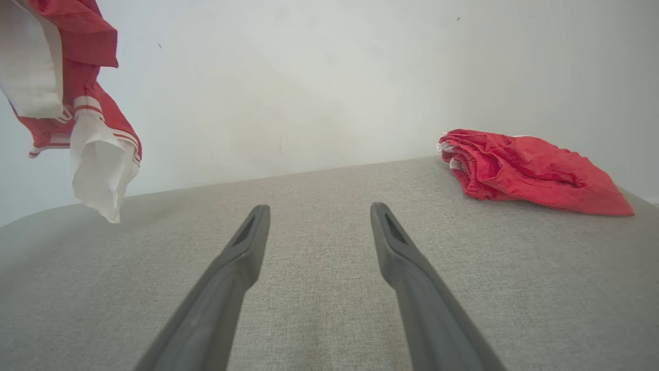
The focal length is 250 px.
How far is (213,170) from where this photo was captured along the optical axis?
0.612 metres

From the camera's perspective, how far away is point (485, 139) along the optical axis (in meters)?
0.283

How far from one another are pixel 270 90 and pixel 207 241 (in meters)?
0.369

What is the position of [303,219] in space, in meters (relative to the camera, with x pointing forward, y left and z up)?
(0.293, 0.031, -0.017)

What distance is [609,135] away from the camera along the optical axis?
532mm

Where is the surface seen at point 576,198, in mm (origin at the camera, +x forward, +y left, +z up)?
(240, -242, 6)

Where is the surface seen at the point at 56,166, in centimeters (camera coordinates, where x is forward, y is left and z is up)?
(61.6, 70.6, 9.9)

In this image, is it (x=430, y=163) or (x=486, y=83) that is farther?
(x=486, y=83)

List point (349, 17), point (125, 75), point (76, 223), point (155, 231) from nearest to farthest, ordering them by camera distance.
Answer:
point (155, 231)
point (76, 223)
point (349, 17)
point (125, 75)

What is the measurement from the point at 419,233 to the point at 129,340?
0.858ft

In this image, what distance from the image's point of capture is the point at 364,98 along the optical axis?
1.711 ft

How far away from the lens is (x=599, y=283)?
0.593 ft

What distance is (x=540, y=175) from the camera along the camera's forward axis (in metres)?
0.257

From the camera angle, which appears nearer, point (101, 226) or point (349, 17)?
point (101, 226)

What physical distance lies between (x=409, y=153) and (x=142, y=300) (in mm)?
534

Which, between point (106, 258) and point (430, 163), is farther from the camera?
point (430, 163)

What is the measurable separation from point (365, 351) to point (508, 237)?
0.170 m

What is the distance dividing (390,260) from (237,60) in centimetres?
55.3

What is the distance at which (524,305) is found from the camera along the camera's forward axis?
17.4 cm

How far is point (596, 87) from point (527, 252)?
1.790 ft

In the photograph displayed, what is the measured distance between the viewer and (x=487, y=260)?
210 millimetres

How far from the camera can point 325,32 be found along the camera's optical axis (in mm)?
469

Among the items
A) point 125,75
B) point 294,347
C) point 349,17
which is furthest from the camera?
point 125,75
